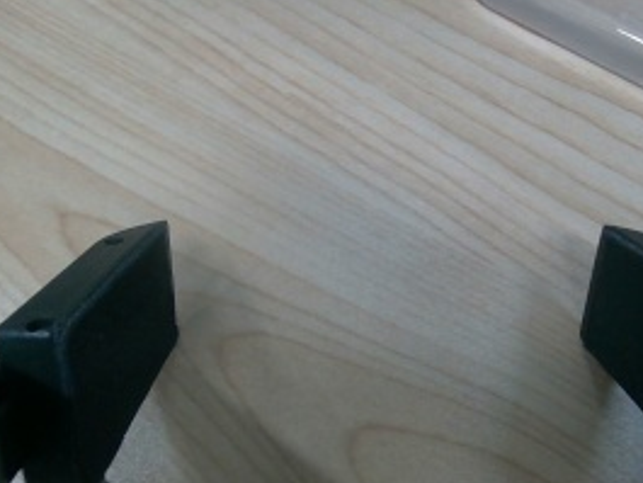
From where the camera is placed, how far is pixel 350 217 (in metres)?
0.116

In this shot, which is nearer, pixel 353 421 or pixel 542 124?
pixel 353 421

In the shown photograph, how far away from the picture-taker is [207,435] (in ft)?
0.317

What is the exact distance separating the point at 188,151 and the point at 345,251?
4.5 centimetres

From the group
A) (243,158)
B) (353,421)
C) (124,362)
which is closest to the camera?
(124,362)

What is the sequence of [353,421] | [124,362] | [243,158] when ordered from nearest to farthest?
1. [124,362]
2. [353,421]
3. [243,158]

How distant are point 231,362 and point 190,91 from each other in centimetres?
7.0

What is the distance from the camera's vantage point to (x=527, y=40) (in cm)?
13.9

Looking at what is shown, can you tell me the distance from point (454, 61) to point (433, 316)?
0.070 meters

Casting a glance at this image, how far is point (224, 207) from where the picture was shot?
11.8 cm

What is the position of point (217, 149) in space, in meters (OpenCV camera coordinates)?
(-0.025, -0.022, 0.125)

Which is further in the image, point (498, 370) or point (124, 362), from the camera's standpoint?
point (498, 370)

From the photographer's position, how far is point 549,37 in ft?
0.455

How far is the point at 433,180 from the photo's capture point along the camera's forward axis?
0.120 meters

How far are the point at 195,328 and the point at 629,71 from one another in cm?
12.4

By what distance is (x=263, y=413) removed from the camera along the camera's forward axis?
0.322 feet

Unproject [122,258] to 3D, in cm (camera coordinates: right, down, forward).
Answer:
(-2.8, 0.2, 7.4)

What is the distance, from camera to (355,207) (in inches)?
4.61

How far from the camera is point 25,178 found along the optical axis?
12.2 centimetres

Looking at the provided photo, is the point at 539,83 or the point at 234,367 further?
the point at 539,83

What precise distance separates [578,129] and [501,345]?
0.059 meters

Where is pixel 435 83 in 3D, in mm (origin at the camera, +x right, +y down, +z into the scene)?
(29, -40, 132)

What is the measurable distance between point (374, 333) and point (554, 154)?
6.1 cm
